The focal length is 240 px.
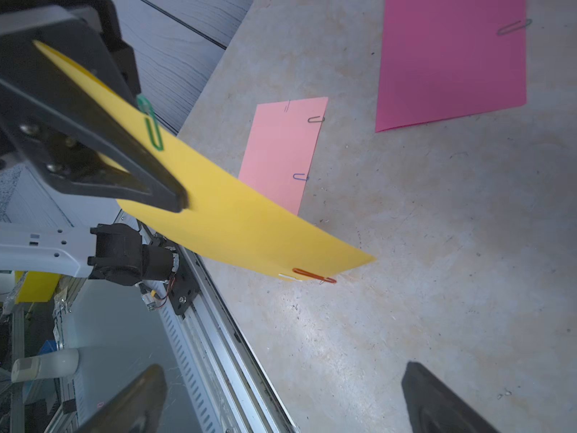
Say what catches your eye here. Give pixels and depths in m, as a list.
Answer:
- blue paperclip (299, 177): 0.372 m
- grey paperclip (316, 119): 0.380 m

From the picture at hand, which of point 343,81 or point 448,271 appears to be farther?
point 343,81

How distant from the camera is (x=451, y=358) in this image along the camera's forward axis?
0.228 metres

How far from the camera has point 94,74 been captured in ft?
0.303

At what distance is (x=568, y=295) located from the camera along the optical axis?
0.655 ft

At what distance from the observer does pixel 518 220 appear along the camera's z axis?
22.8 cm

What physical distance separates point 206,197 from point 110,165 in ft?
0.168

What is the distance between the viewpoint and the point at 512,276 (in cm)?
22.0

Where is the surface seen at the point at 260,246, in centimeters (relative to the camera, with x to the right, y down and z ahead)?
(-1.5, 1.6, 13.1)

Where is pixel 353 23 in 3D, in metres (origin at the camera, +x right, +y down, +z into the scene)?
(0.099, -0.272, 0.385)

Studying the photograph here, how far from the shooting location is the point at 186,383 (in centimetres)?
39.3

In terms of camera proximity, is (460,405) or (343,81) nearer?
(460,405)

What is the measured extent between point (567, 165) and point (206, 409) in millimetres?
509

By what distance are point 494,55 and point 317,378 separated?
393 millimetres

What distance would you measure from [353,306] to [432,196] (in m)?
0.146

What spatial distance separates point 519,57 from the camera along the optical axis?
0.260 m

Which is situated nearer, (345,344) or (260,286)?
(345,344)

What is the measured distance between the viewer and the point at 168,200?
107mm
